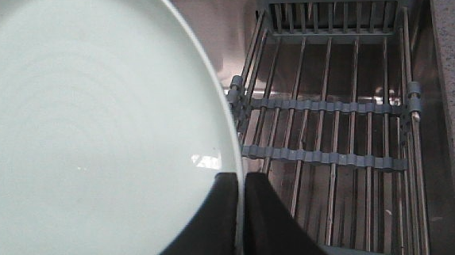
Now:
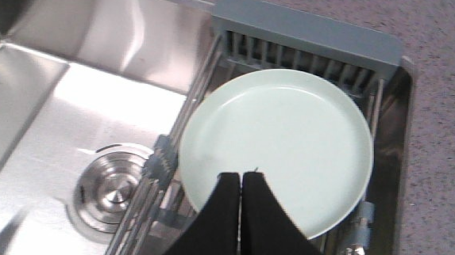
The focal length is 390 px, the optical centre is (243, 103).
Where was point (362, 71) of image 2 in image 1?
[387, 6]
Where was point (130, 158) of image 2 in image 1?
hidden
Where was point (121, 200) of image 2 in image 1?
hidden
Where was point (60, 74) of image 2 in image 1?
hidden
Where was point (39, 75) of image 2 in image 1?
hidden
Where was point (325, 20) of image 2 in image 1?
out of view
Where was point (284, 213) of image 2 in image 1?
on the gripper
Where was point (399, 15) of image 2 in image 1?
out of view
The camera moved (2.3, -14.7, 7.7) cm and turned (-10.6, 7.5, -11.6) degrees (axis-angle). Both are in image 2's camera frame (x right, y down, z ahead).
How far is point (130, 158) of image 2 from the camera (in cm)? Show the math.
Match in image 1: hidden, so can't triangulate
Depth by eye: about 52.5 cm
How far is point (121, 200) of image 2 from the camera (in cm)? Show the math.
Match in image 1: hidden, so can't triangulate
Depth by eye: about 50.2 cm
